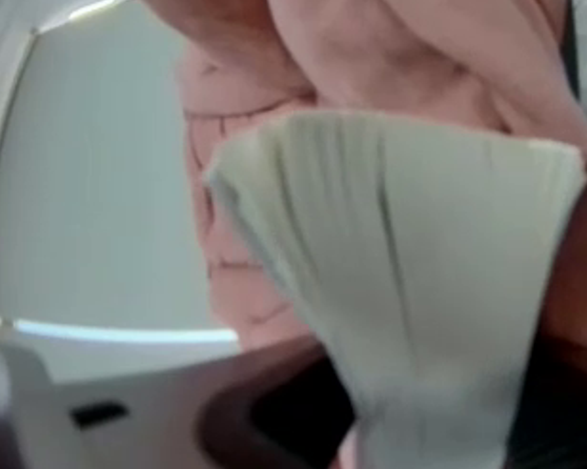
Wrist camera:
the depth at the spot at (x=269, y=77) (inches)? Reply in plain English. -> It's about 13 inches away.
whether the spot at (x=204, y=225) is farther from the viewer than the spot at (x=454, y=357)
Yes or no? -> yes
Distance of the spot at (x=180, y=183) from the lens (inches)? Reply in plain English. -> Around 46 inches.
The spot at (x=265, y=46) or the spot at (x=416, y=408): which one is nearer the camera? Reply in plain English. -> The spot at (x=416, y=408), I think.
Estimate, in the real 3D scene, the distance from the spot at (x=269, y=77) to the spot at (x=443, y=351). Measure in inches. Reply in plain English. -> 14 inches
